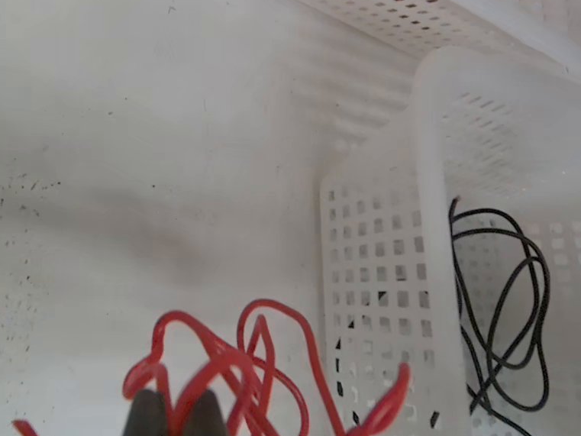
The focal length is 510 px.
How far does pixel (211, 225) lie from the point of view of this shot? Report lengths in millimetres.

275 millimetres

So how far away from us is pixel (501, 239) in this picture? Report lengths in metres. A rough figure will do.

0.43 metres

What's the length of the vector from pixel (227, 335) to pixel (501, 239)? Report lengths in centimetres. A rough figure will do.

25 centimetres

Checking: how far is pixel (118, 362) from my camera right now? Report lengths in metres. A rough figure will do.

0.23 metres

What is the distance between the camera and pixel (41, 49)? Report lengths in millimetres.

220 millimetres

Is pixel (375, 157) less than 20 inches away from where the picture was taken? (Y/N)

Y

